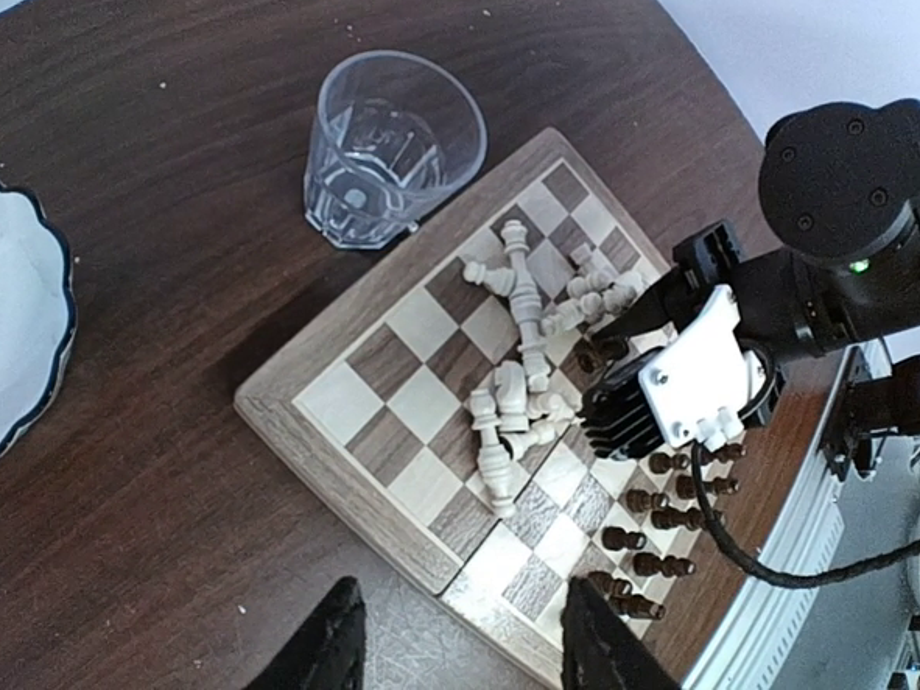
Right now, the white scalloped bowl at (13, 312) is 25.8 cm from the gripper tips.
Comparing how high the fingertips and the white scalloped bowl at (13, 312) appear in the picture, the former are lower.
